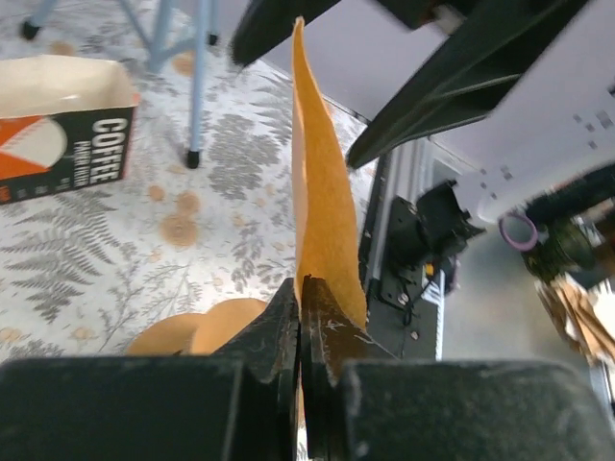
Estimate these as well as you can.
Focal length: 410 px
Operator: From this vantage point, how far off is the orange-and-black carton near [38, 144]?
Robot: I'd estimate 37.6 cm.
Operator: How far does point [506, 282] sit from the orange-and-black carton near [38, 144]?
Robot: ~71.9 cm
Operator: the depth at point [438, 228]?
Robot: About 53.1 cm.
